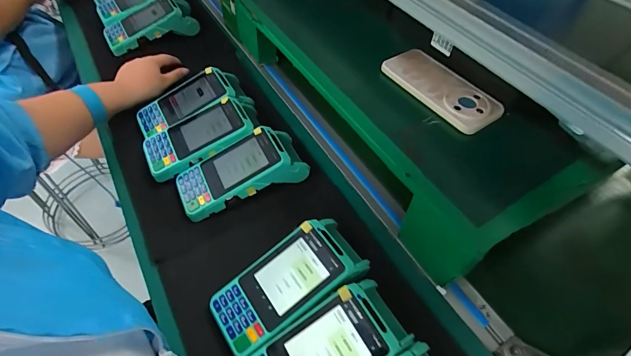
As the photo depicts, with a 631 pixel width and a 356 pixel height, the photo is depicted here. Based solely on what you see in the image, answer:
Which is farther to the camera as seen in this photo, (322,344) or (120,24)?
(120,24)

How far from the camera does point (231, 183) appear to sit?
0.446 m

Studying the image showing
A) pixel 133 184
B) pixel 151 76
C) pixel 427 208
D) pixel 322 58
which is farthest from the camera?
pixel 322 58

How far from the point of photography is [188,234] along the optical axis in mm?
437

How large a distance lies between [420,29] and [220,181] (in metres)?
0.353

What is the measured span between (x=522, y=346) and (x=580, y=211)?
31.3 centimetres

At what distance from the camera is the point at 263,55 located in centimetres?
71.3

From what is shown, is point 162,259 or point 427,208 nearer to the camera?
point 427,208

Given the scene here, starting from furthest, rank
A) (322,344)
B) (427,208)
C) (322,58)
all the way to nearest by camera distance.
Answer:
(322,58) > (427,208) > (322,344)

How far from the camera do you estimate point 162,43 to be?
67.6 cm

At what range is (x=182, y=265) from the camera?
40.7 centimetres

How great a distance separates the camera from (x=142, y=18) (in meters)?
0.677

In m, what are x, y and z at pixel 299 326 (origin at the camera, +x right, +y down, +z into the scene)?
(-0.016, 0.146, 0.338)

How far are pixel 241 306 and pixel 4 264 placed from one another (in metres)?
0.204

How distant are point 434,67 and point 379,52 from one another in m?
0.131

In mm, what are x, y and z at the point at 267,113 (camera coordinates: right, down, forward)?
(-85, -115, 605)

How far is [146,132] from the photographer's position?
522 millimetres

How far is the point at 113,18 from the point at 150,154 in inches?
15.55

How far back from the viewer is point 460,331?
0.397 m

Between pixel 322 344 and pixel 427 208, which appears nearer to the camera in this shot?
pixel 322 344

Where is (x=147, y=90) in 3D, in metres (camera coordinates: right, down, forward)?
(-0.277, -0.144, 0.562)

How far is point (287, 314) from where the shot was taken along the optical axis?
0.348 m

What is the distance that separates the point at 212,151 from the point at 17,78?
60.1 centimetres
